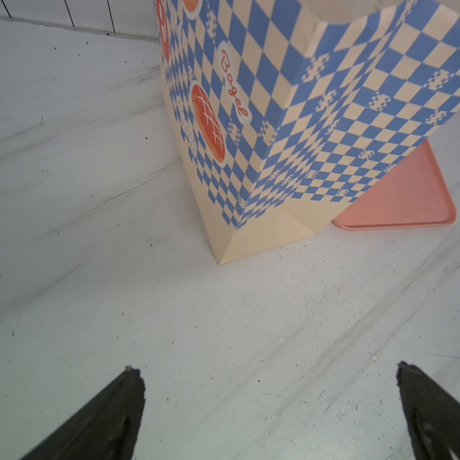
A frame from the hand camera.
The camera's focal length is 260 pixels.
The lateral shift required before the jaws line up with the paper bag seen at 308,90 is 2 centimeters right.
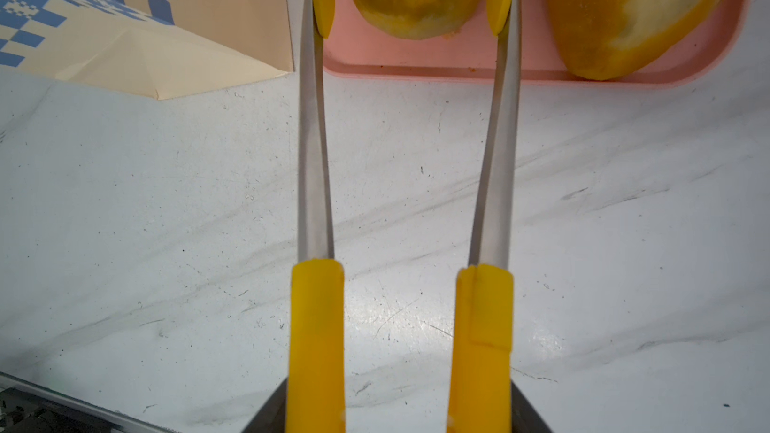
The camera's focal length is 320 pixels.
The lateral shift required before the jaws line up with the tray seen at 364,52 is 3 centimeters left.
